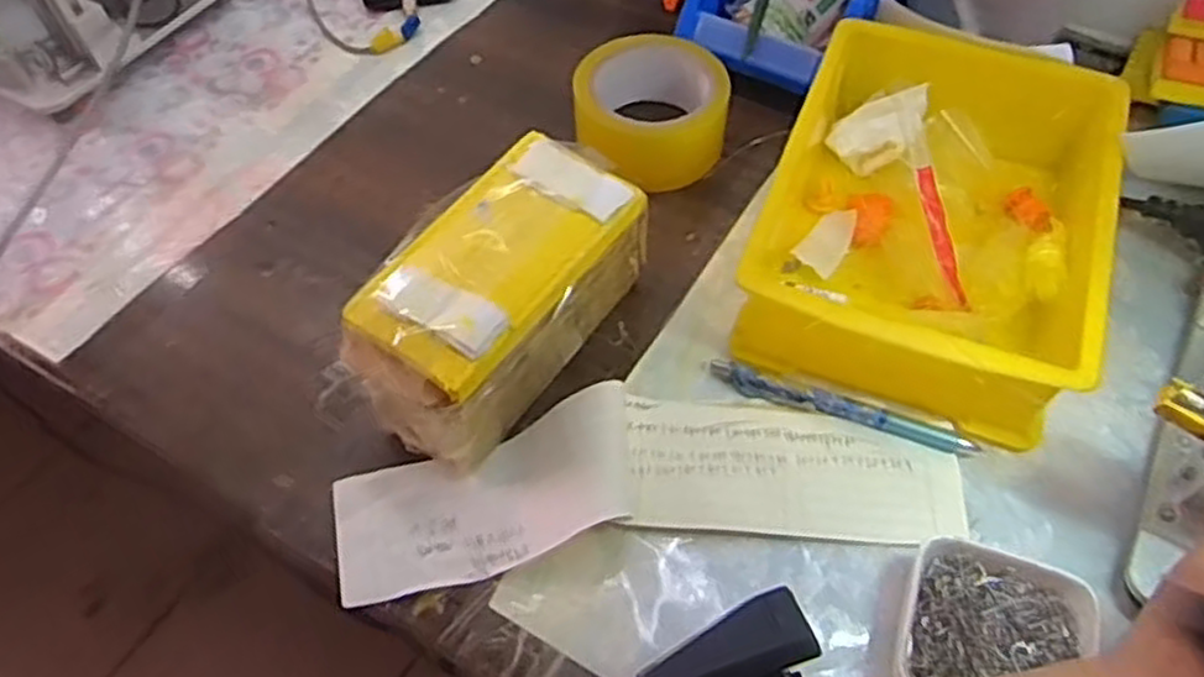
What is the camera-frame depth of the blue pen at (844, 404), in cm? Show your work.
Edges: (709, 369), (979, 452)
Physical size across the line of sight ≈ 15.1 cm
Size in pixels = √((979 - 709)² + (452 - 369)²) = 282 px
Focal length ≈ 880 px
Distance from the camera = focal length × physical size / size in pixels = 880 × 15.1 / 282 = 47.1 cm
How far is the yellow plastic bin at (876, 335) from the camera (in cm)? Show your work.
Edges: (998, 51), (897, 404)
Physical size across the line of sight ≈ 21.1 cm
Size in pixels = √((998 - 897)² + (404 - 51)²) = 367 px
Distance from the camera = focal length × physical size / size in pixels = 880 × 21.1 / 367 = 50.6 cm
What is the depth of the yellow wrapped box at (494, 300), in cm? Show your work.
Edges: (606, 165), (378, 420)
Physical size across the line of sight ≈ 18.3 cm
Size in pixels = √((606 - 378)² + (420 - 165)²) = 342 px
Distance from the camera = focal length × physical size / size in pixels = 880 × 18.3 / 342 = 47.1 cm
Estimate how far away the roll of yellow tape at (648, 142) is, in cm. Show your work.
Edges: (573, 111), (729, 111)
Physical size across the line of sight ≈ 10.4 cm
Size in pixels = 729 - 573 = 156 px
Distance from the camera = focal length × physical size / size in pixels = 880 × 10.4 / 156 = 58.7 cm
